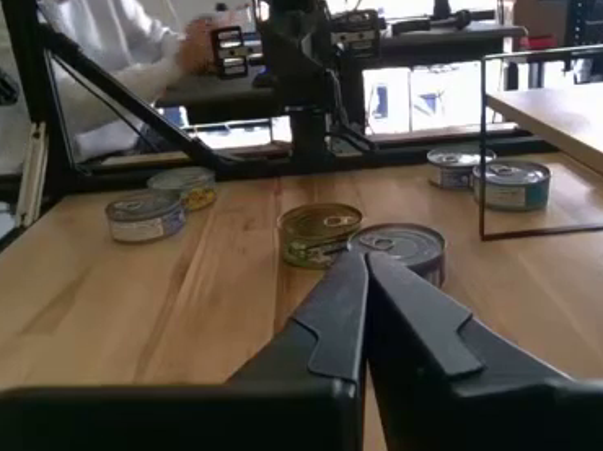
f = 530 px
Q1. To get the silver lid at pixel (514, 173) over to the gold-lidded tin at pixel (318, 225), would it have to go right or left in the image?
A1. left

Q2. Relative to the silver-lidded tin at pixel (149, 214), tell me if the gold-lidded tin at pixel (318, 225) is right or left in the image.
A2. right

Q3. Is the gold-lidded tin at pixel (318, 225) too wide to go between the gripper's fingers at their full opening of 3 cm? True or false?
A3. true

